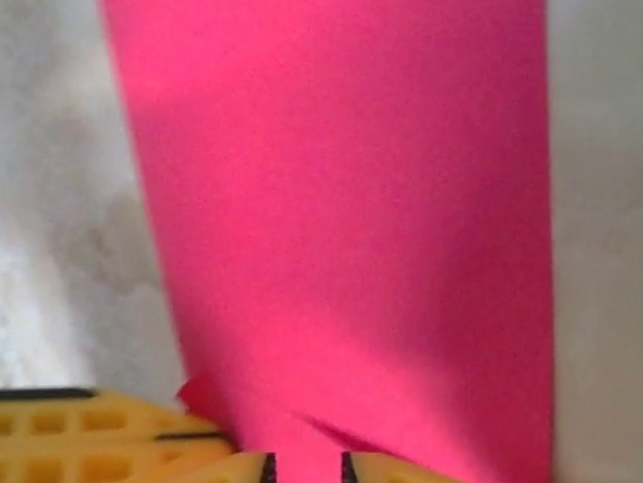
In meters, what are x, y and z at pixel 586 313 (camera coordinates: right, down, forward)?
(0.032, 0.009, 0.080)

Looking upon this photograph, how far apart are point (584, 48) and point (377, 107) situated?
0.103 feet

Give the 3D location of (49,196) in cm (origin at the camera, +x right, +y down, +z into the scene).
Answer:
(-8.5, -1.4, 20.6)

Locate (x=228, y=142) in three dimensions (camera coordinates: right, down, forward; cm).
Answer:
(-1.8, -1.9, 12.5)

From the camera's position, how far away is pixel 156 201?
15.2cm

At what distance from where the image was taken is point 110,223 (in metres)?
0.176

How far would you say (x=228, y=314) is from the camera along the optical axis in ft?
0.464

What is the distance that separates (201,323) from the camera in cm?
15.1

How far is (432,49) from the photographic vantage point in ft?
0.284

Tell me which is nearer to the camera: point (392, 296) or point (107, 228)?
point (392, 296)

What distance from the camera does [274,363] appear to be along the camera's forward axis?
0.437ft

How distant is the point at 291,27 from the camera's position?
0.105 meters

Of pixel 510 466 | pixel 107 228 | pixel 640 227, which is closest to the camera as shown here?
pixel 640 227

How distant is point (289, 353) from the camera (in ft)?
0.421

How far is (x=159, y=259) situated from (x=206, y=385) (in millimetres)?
32

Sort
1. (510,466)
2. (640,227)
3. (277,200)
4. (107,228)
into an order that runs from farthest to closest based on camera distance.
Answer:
(107,228)
(277,200)
(510,466)
(640,227)

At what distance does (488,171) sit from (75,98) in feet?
0.416

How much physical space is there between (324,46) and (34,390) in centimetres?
11.1

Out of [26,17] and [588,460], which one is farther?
[26,17]

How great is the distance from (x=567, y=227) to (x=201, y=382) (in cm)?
10.4

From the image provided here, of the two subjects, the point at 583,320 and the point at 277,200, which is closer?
the point at 583,320

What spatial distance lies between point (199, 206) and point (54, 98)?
0.075m

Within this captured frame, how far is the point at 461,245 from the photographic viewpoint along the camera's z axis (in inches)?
3.60
